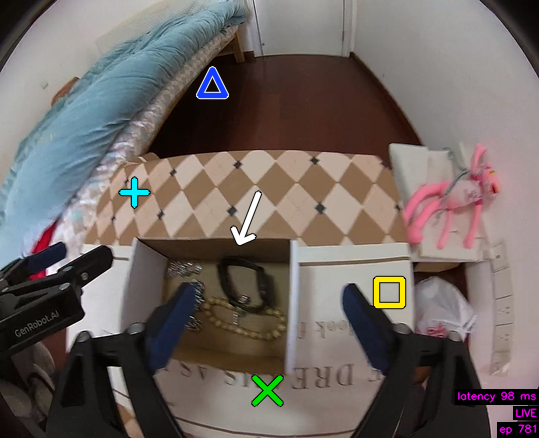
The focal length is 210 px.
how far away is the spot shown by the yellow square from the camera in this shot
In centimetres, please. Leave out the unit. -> 21.6
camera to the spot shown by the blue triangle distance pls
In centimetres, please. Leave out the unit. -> 134.5
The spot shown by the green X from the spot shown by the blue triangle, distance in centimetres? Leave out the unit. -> 186.0
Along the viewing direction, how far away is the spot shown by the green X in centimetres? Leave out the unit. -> 18.6
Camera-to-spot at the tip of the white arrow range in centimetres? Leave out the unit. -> 19.8
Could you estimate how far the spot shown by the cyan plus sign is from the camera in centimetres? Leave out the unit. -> 32.9
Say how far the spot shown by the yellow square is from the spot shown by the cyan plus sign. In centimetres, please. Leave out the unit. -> 44.3
